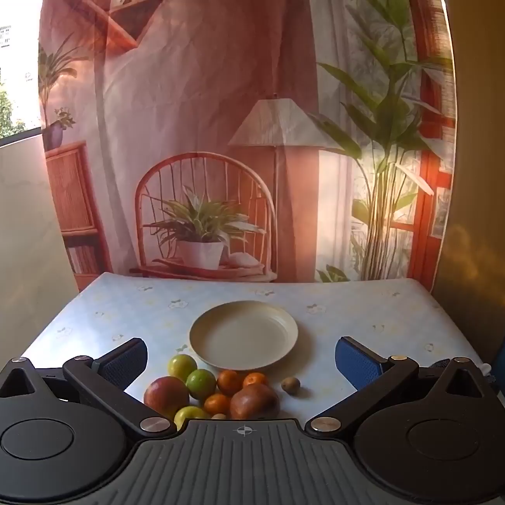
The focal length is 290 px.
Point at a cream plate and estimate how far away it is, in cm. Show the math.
Position in the image: (235, 335)
Opposite edges: (189, 335), (297, 335)
Size in the image = 297 − 189 = 108 px
Real size ≈ 19.2 cm
Distance = focal length × real size / size in the image = 290 × 19.2 / 108 = 51.6 cm
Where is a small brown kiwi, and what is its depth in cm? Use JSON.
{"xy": [289, 384], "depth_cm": 40.2}
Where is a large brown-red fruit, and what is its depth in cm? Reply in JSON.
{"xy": [167, 395], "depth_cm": 35.5}
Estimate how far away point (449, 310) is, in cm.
72.3
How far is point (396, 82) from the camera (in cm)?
52.6
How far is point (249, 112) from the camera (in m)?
0.622
